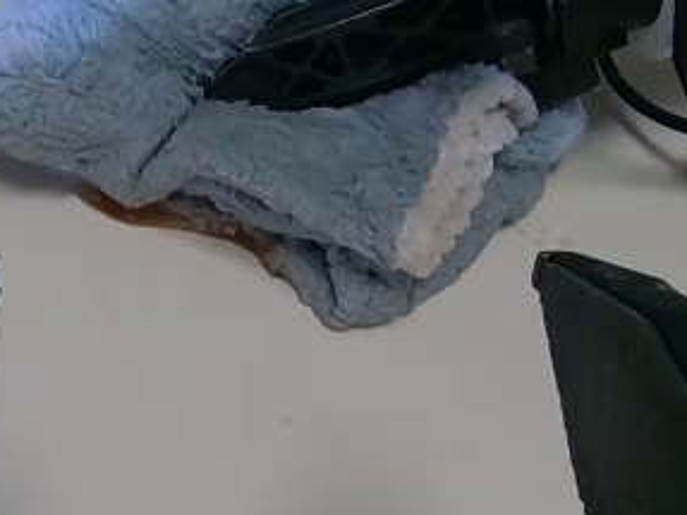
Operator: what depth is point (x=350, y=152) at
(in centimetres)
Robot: 25.4 cm
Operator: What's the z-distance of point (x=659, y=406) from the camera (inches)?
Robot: 3.9 in
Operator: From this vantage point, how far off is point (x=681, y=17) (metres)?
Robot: 0.256 m
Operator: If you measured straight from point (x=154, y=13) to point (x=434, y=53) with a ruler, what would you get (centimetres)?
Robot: 7.7 cm
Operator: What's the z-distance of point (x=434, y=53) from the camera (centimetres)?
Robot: 25.8 cm
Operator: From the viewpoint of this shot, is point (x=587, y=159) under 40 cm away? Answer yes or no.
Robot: Yes
